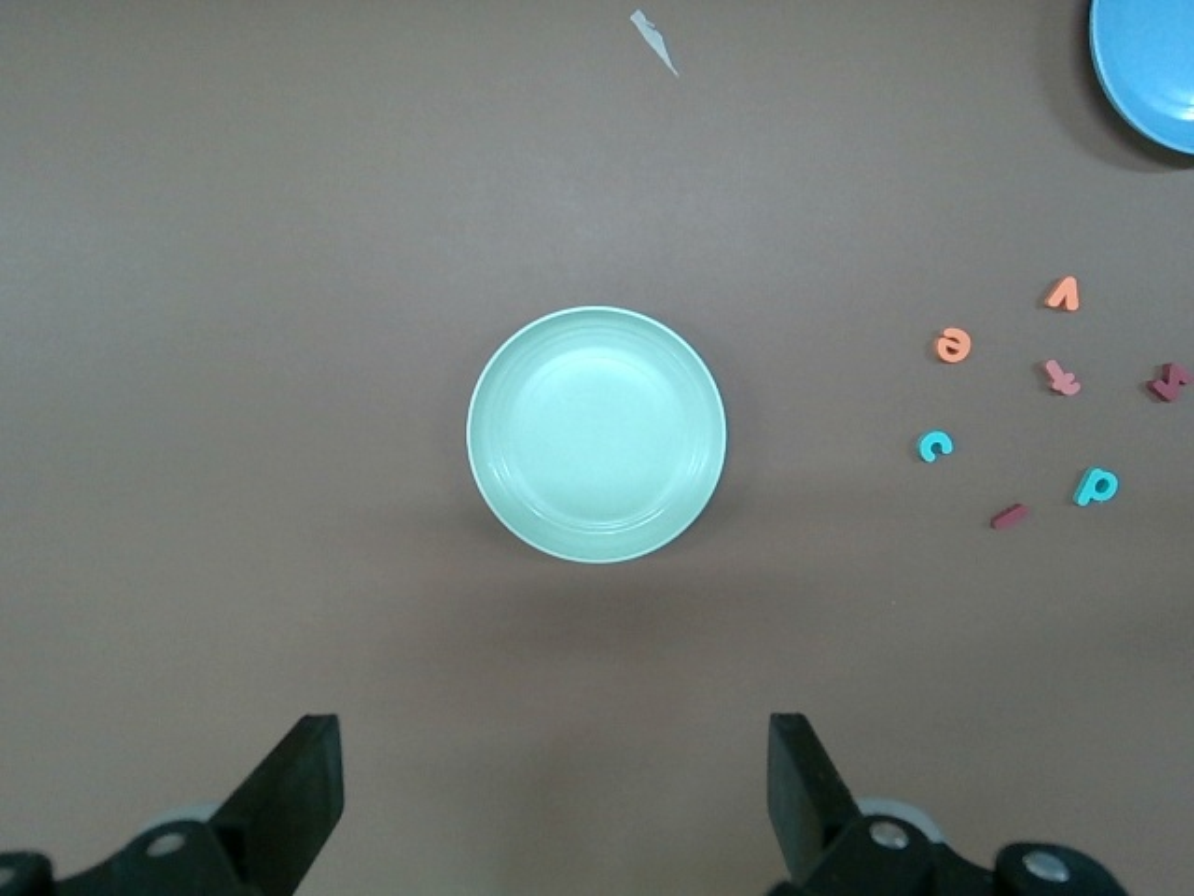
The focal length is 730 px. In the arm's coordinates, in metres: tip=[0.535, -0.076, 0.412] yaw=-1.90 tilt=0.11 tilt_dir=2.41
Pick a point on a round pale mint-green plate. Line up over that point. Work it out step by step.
Round pale mint-green plate: at (594, 411)
Spot straight below the gripper: (612, 435)
Error right in the picture ≈ -0.015 m
Error up in the picture ≈ 0.019 m
Picture right, in the arm's axes = (cos(yaw), sin(yaw)) = (cos(-1.90), sin(-1.90)) = (-0.323, -0.946)
Picture up, in the arm's axes = (-sin(yaw), cos(yaw)) = (0.946, -0.323)
Move = error right × picture right + error up × picture up = -0.015 × (-0.323, -0.946) + 0.019 × (0.946, -0.323) = (0.023, 0.008) m
New position = tip + move = (0.535, -0.076) + (0.023, 0.008) = (0.558, -0.068) m
Distance to move = √(0.023² + 0.008²) = 0.024 m
Lined up before the move (within 0.02 m)? 0.024 ≥ 0.02, so no
